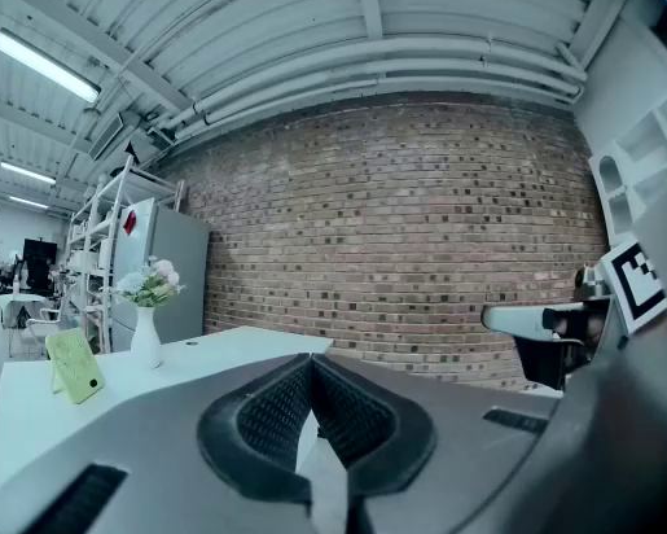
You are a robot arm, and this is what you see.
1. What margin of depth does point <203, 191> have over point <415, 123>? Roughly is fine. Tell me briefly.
0.4 meters.
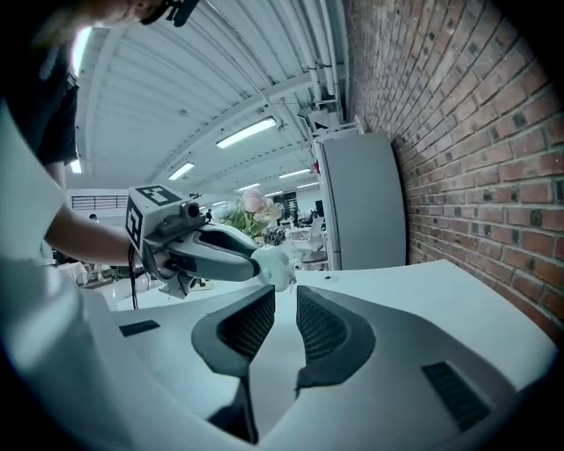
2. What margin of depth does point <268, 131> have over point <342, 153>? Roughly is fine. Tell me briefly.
1.9 meters.
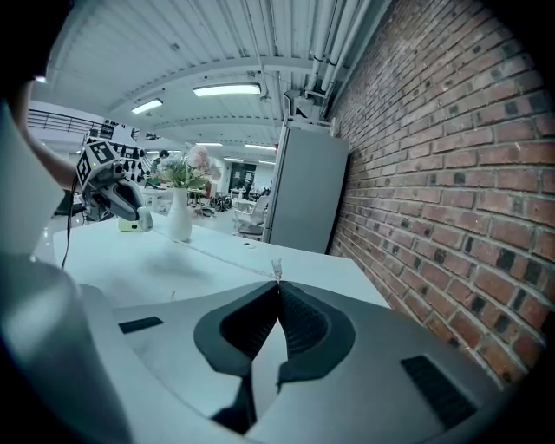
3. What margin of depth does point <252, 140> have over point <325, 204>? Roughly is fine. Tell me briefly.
2.8 meters.
